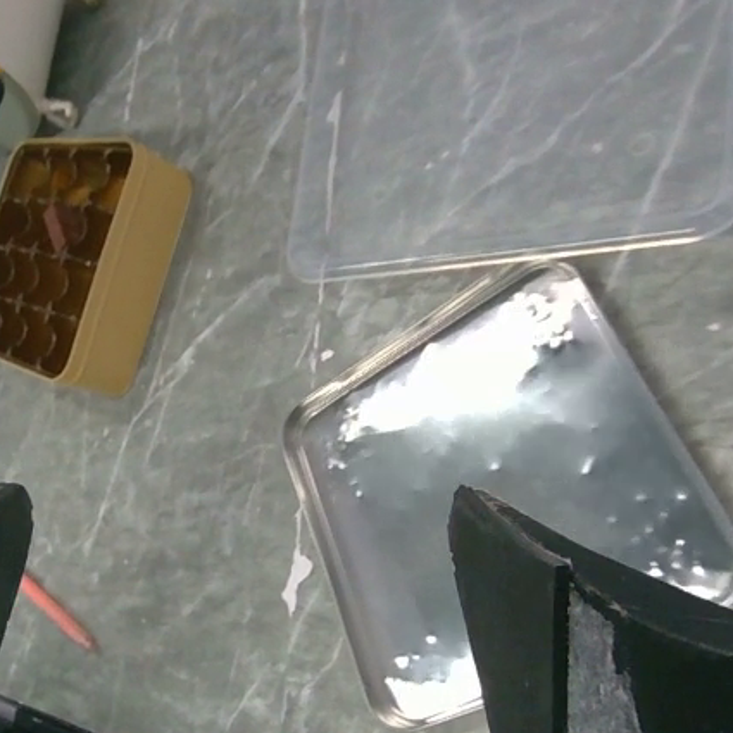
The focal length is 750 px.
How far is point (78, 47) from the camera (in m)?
0.715
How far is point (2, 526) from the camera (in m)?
0.134
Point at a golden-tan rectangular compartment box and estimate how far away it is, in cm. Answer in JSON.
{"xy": [73, 266], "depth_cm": 55.3}
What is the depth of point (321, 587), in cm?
41.6
